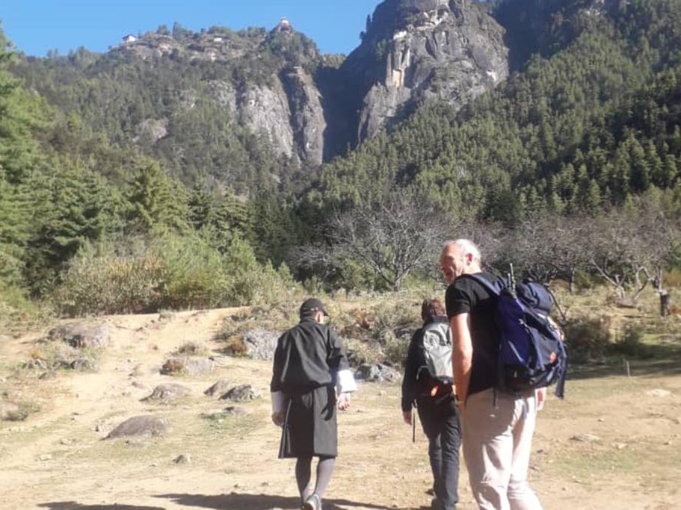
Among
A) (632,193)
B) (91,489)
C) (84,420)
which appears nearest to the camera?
(91,489)

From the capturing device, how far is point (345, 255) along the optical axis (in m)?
29.5

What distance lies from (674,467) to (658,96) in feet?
219

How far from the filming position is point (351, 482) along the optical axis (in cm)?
547

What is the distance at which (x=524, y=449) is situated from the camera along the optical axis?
303 centimetres

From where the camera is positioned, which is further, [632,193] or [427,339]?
[632,193]

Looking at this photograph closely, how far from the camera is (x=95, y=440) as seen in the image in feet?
26.9

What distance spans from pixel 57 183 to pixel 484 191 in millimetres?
44115

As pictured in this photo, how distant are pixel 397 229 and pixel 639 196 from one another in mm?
22240

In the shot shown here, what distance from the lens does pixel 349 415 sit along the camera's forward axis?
8843mm

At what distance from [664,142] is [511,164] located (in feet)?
81.5

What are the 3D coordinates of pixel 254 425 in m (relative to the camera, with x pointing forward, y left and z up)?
(8.44, 1.08, -2.14)

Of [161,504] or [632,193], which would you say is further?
[632,193]

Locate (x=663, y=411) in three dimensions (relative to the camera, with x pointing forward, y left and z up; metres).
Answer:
(7.83, -3.80, -1.85)

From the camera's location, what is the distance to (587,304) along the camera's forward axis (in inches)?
701

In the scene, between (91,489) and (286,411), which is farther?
(91,489)

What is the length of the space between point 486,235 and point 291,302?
18574 mm

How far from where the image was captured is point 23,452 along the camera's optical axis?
7575mm

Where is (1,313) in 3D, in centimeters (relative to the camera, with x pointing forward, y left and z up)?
(1571, 786, -137)

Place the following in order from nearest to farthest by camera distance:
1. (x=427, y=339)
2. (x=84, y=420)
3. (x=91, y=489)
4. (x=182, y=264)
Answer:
(x=427, y=339) < (x=91, y=489) < (x=84, y=420) < (x=182, y=264)

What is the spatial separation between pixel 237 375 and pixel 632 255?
1464 centimetres

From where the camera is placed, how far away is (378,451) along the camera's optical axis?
6.68m

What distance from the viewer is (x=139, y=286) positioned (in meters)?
18.2
